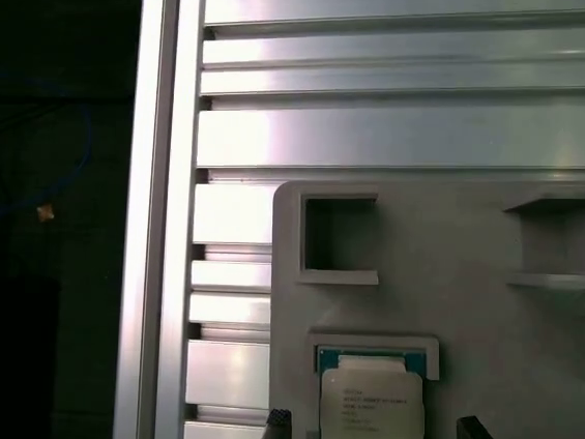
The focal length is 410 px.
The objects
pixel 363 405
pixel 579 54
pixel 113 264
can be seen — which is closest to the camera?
pixel 363 405

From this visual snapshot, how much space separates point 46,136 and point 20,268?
1.155 ft

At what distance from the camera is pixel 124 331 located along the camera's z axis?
0.20 m

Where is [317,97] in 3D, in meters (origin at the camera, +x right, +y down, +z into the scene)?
(0.012, -0.061, 0.204)

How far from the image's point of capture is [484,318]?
17.3 centimetres

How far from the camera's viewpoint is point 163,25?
20.6 centimetres

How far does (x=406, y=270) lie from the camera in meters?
0.18

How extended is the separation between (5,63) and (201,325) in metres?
1.25

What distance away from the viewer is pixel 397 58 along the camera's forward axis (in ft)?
0.67

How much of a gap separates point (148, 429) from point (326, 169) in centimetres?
15.9

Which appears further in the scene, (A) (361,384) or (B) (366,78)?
(B) (366,78)

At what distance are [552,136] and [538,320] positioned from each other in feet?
0.29

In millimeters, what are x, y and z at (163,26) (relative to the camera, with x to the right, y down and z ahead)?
(-66, -98, 206)

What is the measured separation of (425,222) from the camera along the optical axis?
178 mm

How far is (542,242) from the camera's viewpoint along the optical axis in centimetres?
17.5

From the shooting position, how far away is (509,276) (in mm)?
173

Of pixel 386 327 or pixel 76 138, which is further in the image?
pixel 76 138

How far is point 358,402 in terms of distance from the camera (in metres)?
0.14

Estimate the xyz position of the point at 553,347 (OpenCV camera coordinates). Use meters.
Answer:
(0.109, 0.054, 0.171)

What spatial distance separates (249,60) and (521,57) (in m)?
0.14

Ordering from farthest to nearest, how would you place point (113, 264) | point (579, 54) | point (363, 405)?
point (113, 264) → point (579, 54) → point (363, 405)

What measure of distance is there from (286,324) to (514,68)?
166 millimetres
